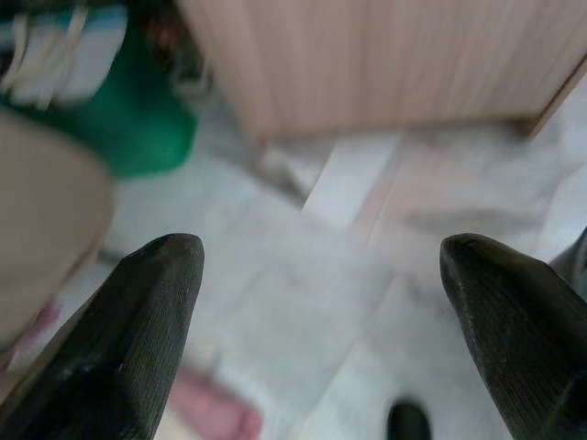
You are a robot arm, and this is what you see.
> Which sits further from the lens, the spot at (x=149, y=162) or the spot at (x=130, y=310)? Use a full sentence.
Between the spot at (x=130, y=310) and the spot at (x=149, y=162), the greater distance from the camera belongs to the spot at (x=149, y=162).
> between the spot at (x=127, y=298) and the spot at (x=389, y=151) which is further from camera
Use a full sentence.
Between the spot at (x=127, y=298) and the spot at (x=389, y=151), the more distant from the lens is the spot at (x=389, y=151).
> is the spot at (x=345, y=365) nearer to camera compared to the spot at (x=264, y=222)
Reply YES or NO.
YES
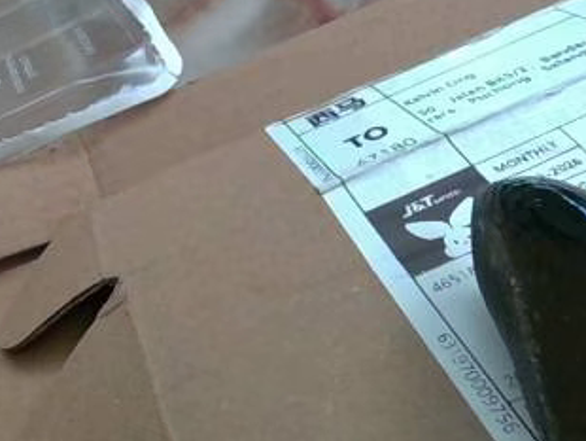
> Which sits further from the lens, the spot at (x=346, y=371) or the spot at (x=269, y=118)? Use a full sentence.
Between the spot at (x=269, y=118) and the spot at (x=346, y=371), the greater distance from the camera belongs to the spot at (x=269, y=118).
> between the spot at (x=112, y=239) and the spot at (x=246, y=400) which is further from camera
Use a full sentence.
Between the spot at (x=112, y=239) and the spot at (x=246, y=400), the more distant from the lens is the spot at (x=112, y=239).
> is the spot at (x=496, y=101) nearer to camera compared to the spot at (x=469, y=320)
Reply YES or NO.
NO
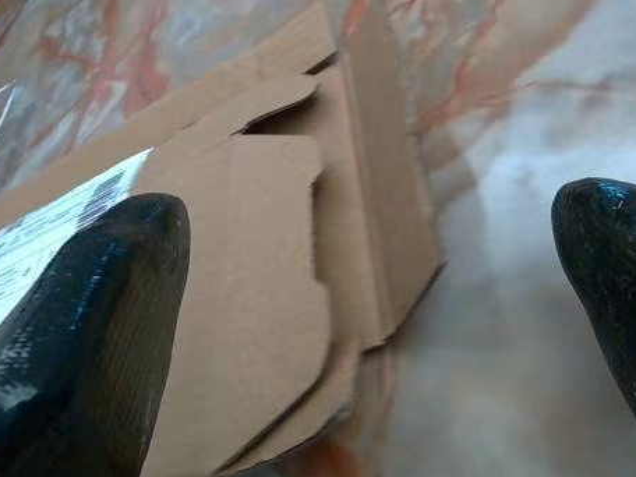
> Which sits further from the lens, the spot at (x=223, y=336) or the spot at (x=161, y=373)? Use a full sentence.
Between the spot at (x=161, y=373) and the spot at (x=223, y=336), the greater distance from the camera belongs to the spot at (x=223, y=336).
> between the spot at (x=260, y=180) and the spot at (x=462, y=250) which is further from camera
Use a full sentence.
Between the spot at (x=260, y=180) and the spot at (x=462, y=250), the more distant from the lens is the spot at (x=260, y=180).
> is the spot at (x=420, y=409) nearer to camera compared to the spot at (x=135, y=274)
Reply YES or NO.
NO
